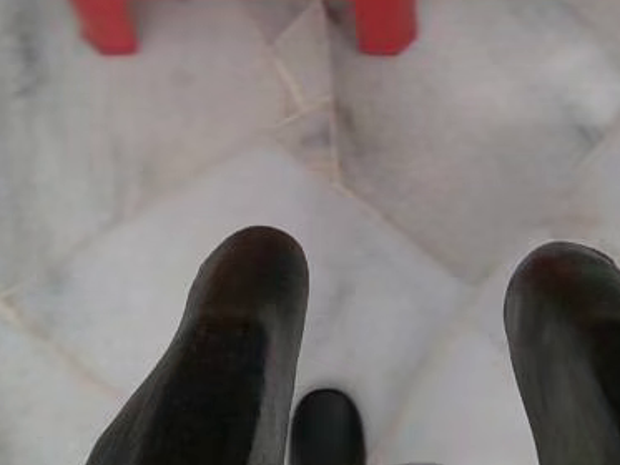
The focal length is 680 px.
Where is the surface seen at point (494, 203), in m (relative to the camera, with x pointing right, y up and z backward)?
(0.184, 0.029, -0.667)

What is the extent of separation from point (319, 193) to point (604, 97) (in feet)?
1.02

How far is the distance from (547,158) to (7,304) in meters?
0.55

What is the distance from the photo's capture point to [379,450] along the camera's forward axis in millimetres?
627

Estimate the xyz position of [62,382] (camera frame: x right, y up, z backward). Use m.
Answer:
(-0.233, -0.143, -0.655)

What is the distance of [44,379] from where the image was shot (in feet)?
2.15

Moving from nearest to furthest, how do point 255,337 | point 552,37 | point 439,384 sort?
1. point 255,337
2. point 439,384
3. point 552,37

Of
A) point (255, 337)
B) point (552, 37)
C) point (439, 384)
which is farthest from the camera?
point (552, 37)

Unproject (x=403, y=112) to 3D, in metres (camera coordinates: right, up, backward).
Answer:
(0.095, 0.122, -0.688)

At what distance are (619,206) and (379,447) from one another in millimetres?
337

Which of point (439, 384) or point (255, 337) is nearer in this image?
point (255, 337)

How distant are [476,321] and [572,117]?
23.5 cm

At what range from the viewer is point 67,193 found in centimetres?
68.9

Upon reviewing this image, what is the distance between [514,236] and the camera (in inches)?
25.98

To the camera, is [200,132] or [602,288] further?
[200,132]

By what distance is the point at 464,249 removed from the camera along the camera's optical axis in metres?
0.66

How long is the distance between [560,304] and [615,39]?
71.2 centimetres

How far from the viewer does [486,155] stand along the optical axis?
67.6cm

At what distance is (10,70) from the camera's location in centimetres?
71.8

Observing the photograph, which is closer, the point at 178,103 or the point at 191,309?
the point at 191,309

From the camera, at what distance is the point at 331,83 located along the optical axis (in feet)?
2.29

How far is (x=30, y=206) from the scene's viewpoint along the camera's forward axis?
2.261 ft

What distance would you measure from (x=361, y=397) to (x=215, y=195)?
24.3 centimetres
